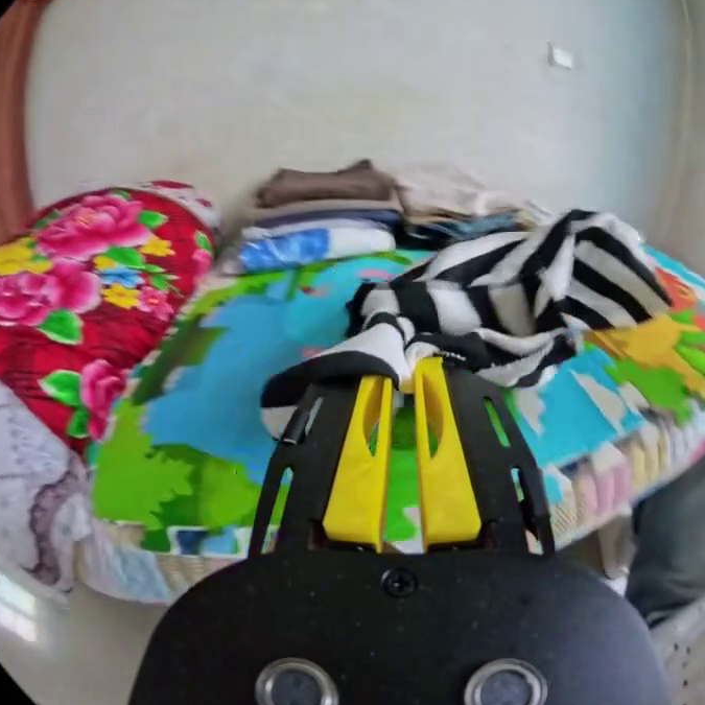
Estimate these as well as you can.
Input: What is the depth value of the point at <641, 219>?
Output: The point at <641, 219> sits about 39in away.
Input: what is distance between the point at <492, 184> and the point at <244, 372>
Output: My estimate is 43in.
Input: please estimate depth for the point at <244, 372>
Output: The camera is 16in from the point at <244, 372>.
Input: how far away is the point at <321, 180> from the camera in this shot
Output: 29in, roughly.
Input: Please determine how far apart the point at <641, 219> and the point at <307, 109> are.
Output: 68in or so.
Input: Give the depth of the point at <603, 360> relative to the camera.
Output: I'd say 12in.
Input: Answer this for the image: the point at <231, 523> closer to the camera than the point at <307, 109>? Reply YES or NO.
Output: YES.
